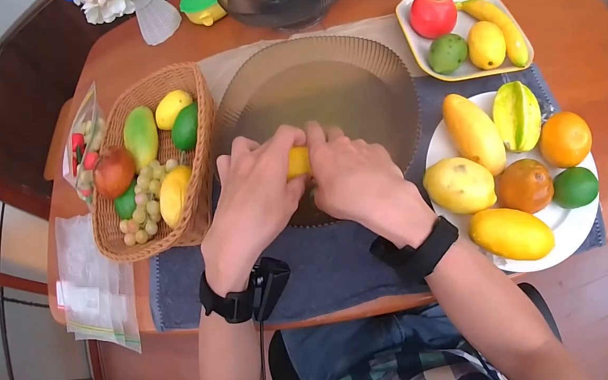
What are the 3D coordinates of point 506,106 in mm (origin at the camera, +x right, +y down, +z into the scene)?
(254, -106, 345)

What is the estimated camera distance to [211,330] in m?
0.305

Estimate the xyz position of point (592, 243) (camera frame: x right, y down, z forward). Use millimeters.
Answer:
(382, 82, 307)

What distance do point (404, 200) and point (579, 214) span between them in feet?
0.888

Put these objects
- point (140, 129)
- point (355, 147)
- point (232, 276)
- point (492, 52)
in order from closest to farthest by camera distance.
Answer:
1. point (232, 276)
2. point (355, 147)
3. point (492, 52)
4. point (140, 129)

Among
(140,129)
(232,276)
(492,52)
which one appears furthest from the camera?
(140,129)

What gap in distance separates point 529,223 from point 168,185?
44.4 centimetres

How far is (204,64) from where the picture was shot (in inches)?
21.29

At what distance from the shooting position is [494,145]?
33.3 centimetres

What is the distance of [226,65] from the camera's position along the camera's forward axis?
541 millimetres

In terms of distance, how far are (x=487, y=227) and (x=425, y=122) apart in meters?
0.202

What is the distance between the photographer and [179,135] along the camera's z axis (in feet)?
1.493

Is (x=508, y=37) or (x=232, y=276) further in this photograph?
(x=508, y=37)

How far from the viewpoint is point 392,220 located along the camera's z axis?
268 mm

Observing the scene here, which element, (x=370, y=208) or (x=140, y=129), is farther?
(x=140, y=129)

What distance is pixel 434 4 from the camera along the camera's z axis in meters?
0.402

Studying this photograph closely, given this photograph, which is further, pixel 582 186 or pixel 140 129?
pixel 140 129

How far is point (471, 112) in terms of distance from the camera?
33.8 cm

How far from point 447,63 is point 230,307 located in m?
0.405

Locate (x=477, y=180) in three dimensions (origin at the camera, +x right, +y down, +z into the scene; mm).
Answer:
(183, -9, 311)

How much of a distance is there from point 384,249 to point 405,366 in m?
0.217

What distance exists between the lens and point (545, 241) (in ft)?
0.930

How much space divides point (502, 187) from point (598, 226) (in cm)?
18.0
